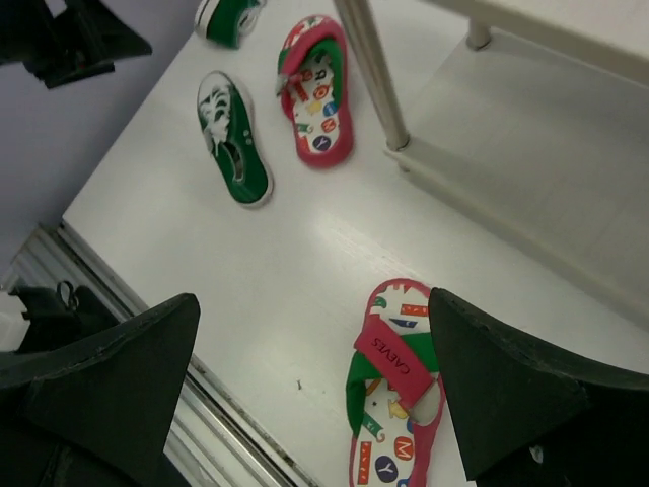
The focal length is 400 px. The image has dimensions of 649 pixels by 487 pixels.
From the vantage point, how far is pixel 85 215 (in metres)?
0.74

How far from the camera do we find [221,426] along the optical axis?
0.54m

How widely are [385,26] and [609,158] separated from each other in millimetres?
381

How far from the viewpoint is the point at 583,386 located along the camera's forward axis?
0.201ft

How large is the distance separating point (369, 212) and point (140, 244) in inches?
15.55

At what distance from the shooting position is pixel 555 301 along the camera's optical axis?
1.464 feet

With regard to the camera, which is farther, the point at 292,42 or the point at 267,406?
the point at 292,42

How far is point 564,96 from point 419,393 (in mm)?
356

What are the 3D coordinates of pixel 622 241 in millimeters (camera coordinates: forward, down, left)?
(384, -4, -287)

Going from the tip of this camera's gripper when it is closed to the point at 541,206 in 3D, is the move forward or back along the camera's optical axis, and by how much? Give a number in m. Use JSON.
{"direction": "forward", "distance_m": 0.268}

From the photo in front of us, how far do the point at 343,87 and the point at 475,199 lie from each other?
10.00 inches

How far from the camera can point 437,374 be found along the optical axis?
0.43 metres

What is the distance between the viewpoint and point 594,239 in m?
0.39

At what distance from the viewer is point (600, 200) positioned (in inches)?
15.72

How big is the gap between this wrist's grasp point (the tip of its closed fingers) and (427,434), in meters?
0.35

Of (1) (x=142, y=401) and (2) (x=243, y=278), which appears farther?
(2) (x=243, y=278)

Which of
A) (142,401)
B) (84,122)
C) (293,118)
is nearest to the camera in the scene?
(142,401)

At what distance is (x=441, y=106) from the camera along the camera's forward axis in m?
0.48

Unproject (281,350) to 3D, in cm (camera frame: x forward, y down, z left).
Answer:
(54.1, 14.0, 6.1)

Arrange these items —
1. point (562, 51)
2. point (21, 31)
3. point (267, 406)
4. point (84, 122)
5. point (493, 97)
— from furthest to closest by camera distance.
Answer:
1. point (84, 122)
2. point (267, 406)
3. point (493, 97)
4. point (21, 31)
5. point (562, 51)

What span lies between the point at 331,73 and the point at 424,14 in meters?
0.17

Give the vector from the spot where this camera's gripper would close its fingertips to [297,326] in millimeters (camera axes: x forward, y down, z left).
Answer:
(393, 88, 34)

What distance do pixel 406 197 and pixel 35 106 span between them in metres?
0.63

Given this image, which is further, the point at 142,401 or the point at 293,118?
the point at 293,118

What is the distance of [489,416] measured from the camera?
9.5 centimetres

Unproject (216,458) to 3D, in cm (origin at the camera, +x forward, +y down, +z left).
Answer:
(53.3, 28.4, 14.8)

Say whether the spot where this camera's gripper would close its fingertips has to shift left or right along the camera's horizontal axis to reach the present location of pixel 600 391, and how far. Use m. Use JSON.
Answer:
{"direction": "right", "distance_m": 0.044}
